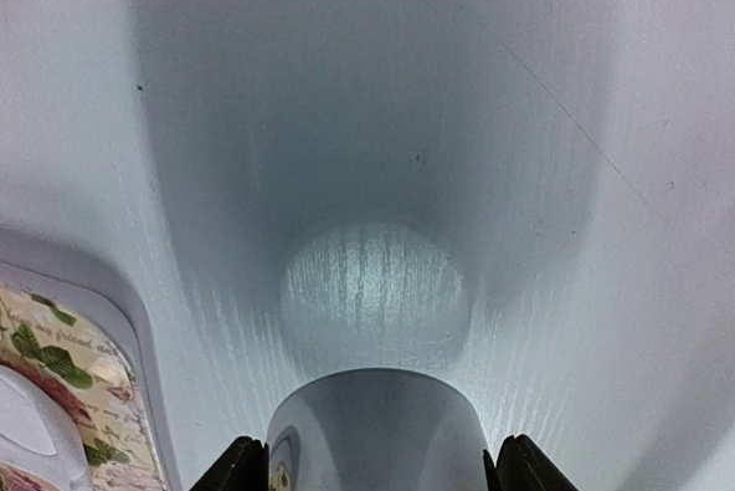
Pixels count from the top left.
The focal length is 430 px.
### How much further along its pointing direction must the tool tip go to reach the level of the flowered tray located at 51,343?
approximately 0.025 m

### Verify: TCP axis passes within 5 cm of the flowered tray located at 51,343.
no

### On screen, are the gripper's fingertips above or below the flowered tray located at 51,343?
below

